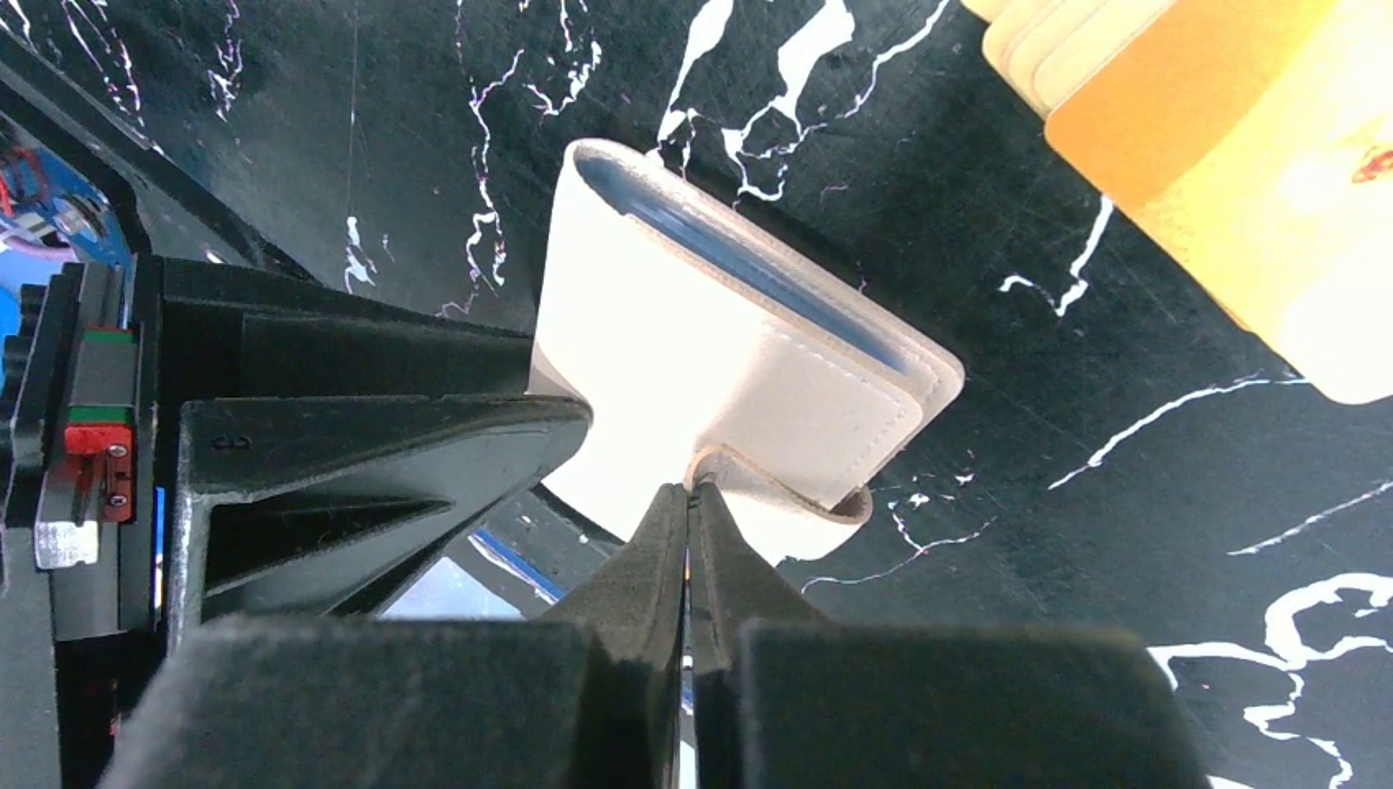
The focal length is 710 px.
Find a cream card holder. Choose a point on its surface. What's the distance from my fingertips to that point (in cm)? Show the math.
Where the fingertips would meet: pixel (688, 493), depth ≈ 14.9 cm
Cream card holder: pixel (756, 382), depth ≈ 12.9 cm
Forward = object depth - fingertip depth = 12.9 - 14.9 = -2.0 cm
Right of the fingertips ≈ 1.2 cm
Down from the fingertips ≈ -2.3 cm
Straight-line distance = sqrt(forward^2 + right^2 + down^2) = sqrt((-2.0)^2 + 1.2^2 + (-2.3)^2) = 3.3 cm
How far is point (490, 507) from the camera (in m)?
0.16
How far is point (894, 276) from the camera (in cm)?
11.7
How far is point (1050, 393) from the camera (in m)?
0.12
